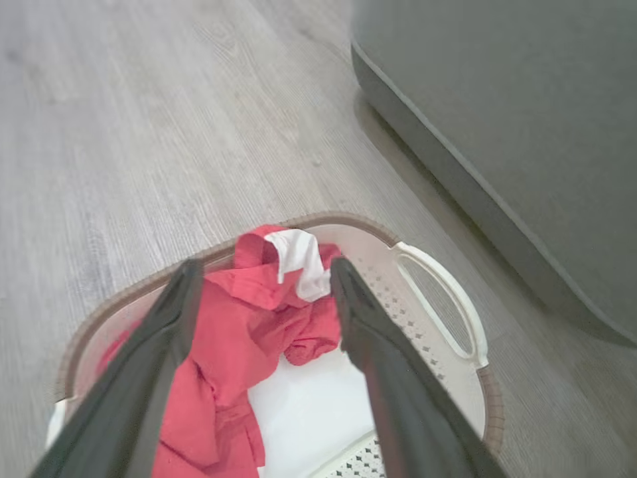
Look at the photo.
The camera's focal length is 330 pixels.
> Are the camera and the red cloth at <237, 319> separated by more than 10 cm?
A: Yes
B: No
A
> checking depth order, the spot at pixel <190, 406> or the basket at <357, 222> nearer the camera?
A: the basket at <357, 222>
B: the spot at pixel <190, 406>
B
> Camera distance of the spot at pixel <390, 89>?
A: 46 cm
B: 32 cm
A
> What depth would a depth sensor at the camera report for the spot at pixel <507, 364>?
A: 45 cm
B: 16 cm
C: 32 cm
D: 23 cm
A
> Give me the range from the camera to the spot at pixel <283, 241>.
A: 51 cm
B: 25 cm
B
